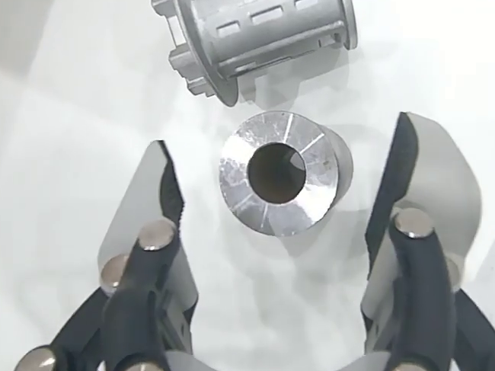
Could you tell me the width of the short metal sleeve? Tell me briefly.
That'd be about 4 centimetres.
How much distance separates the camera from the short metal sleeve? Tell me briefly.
The depth is 12 centimetres.
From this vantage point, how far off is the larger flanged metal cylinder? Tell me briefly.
Approximately 13 centimetres.
